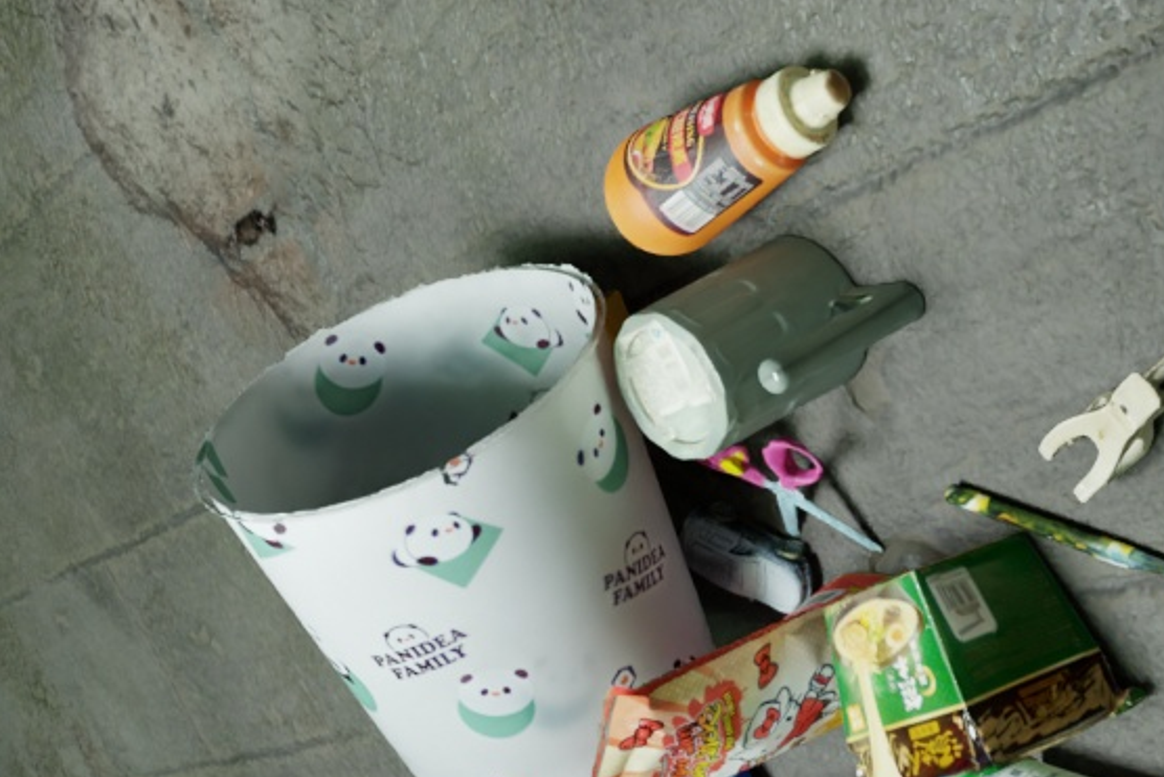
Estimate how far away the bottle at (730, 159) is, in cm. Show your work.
Edges: (621, 235), (834, 68)
Actual size: about 13.2 cm
Size in the image = sqrt((834 - 621)^2 + (235 - 68)^2) = 271 px
Focal length: about 1920 px
Depth = focal length * actual size / size in the image = 1920 * 13.2 / 271 = 93.5 cm
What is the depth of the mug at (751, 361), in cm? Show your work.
Edges: (642, 433), (916, 285)
Actual size: about 15.4 cm
Size in the image = sqrt((916 - 642)^2 + (433 - 285)^2) = 311 px
Depth = focal length * actual size / size in the image = 1920 * 15.4 / 311 = 95.1 cm
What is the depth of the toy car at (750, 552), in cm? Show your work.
Edges: (681, 524), (814, 592)
Actual size: about 8.6 cm
Size in the image = sqrt((814 - 681)^2 + (592 - 524)^2) = 149 px
Depth = focal length * actual size / size in the image = 1920 * 8.6 / 149 = 110.8 cm
